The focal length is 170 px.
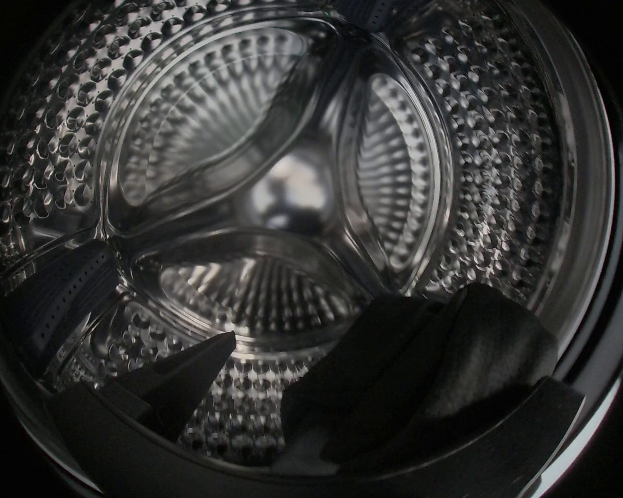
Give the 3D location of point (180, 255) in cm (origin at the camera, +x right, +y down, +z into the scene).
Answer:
(-14.5, 0.8, 15.8)

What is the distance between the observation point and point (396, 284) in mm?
251

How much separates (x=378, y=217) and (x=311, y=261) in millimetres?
101

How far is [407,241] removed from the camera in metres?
0.241

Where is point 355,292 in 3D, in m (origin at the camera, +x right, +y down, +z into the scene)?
(0.064, 0.064, 0.230)

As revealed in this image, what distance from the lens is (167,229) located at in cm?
15.0

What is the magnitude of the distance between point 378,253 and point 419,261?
94 millimetres

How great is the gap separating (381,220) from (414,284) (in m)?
0.137

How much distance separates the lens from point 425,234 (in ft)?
0.767

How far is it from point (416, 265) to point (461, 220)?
0.102 meters

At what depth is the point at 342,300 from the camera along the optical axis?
230 millimetres

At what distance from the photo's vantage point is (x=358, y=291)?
23.0cm

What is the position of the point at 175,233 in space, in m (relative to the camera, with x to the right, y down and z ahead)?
(-0.145, -0.016, 0.150)

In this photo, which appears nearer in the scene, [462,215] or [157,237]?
[157,237]

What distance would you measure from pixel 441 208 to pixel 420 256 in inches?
3.36

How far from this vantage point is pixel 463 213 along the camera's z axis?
0.189 meters

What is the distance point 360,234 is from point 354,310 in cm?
12.0

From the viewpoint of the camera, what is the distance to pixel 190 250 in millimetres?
154

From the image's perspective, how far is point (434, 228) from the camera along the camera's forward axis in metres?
0.228
